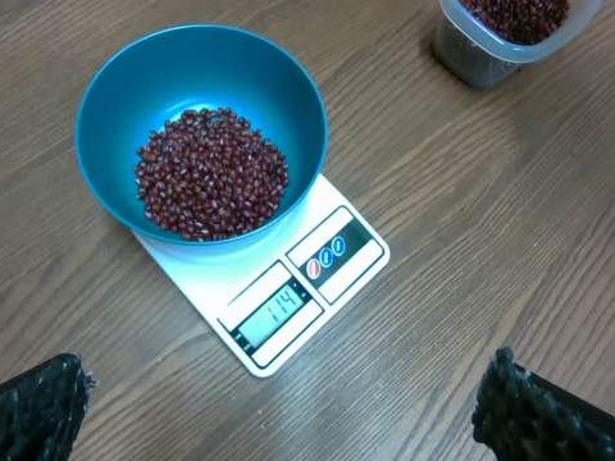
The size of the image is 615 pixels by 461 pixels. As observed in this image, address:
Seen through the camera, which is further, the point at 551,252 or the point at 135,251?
the point at 551,252

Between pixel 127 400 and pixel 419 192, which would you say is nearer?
pixel 127 400

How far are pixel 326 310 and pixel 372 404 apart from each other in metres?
0.08

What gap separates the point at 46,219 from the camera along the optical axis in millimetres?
344

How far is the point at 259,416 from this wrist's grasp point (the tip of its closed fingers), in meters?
0.25

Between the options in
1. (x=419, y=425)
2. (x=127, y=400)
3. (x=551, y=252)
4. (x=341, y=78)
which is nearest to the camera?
(x=127, y=400)

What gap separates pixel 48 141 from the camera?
367 millimetres

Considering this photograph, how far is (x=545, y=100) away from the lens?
44.7 centimetres

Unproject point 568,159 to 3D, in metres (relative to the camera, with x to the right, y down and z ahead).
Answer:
(0.261, -0.071, 0.426)

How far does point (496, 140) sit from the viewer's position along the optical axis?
1.389ft

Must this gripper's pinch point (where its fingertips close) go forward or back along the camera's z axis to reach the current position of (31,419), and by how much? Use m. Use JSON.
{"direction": "back", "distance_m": 0.020}

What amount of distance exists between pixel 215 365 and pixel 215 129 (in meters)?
0.19

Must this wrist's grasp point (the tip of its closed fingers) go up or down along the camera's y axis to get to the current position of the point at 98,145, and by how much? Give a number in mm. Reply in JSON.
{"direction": "up", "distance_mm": 93}

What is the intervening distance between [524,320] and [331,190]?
0.20 metres

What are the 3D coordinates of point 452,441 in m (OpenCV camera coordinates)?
(0.113, 0.165, 0.328)

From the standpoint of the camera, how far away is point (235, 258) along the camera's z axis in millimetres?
327

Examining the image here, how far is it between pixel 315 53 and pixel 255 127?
0.448 feet

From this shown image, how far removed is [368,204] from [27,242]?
0.29 metres

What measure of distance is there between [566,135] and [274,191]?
0.32m

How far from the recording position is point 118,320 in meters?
0.33

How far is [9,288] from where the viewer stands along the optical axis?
32.2cm

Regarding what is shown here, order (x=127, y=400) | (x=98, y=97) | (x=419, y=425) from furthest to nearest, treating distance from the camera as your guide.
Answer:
(x=419, y=425)
(x=127, y=400)
(x=98, y=97)

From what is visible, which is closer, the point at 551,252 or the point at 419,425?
the point at 419,425

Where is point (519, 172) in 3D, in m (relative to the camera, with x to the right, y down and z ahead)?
(0.207, -0.057, 0.414)

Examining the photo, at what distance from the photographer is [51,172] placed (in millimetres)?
358

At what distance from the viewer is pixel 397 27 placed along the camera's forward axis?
45.5cm

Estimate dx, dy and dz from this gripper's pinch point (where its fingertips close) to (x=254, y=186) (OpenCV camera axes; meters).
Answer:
(-0.036, -0.067, 0.218)
